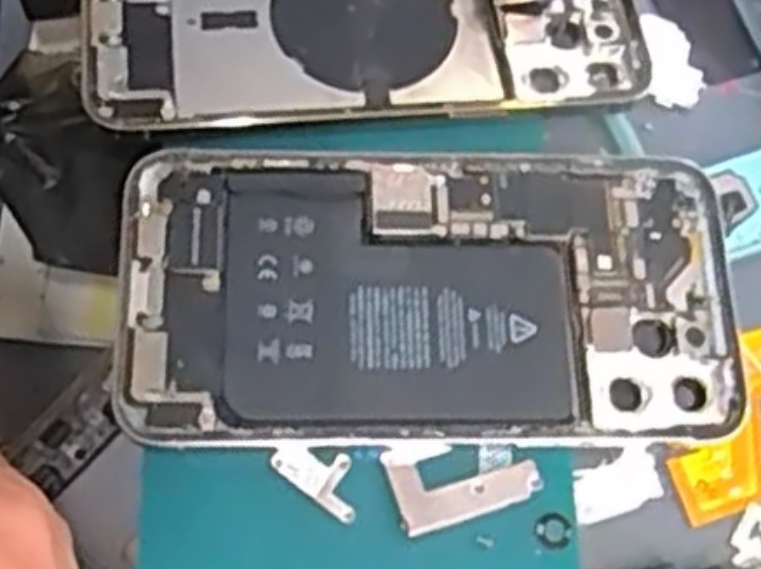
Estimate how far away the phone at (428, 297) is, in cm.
29.7
